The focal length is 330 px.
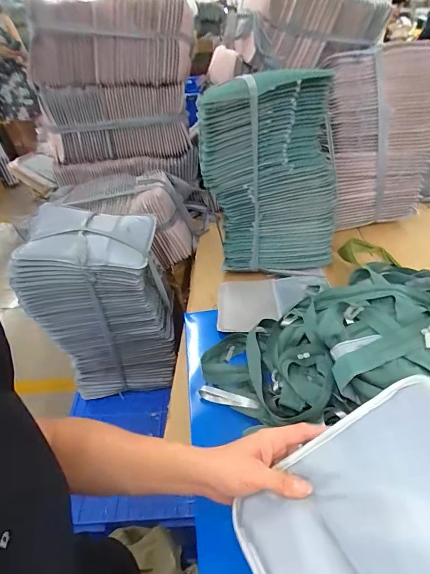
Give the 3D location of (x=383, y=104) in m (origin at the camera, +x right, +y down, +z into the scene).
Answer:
(0.457, -0.494, 0.906)

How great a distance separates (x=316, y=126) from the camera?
0.768 m

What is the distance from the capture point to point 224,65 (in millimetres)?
1090

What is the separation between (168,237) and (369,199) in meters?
0.620

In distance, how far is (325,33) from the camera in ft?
3.163

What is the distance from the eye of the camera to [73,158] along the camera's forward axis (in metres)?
1.166

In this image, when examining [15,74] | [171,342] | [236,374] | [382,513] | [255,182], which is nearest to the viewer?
[382,513]

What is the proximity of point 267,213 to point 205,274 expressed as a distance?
0.376 meters

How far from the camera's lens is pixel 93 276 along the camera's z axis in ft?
2.388

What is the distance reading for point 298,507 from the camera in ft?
1.179

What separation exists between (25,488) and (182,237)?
2.600 feet

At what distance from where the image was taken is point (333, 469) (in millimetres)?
370

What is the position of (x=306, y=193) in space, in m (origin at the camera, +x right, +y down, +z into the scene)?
(0.227, -0.233, 0.833)

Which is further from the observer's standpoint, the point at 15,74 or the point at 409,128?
the point at 15,74

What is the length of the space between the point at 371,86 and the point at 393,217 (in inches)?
15.12

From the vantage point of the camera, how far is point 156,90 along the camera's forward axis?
1.078 meters

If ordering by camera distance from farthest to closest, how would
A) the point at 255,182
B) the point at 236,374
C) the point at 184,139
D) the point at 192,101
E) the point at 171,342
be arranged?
the point at 192,101 → the point at 184,139 → the point at 171,342 → the point at 255,182 → the point at 236,374

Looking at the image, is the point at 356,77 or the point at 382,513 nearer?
the point at 382,513

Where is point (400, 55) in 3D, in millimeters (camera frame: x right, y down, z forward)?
(483, -601, 868)

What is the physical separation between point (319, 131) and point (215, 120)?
247mm

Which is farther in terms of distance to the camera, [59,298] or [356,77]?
[356,77]

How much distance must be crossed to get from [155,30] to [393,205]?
33.93 inches

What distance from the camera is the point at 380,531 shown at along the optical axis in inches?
12.96
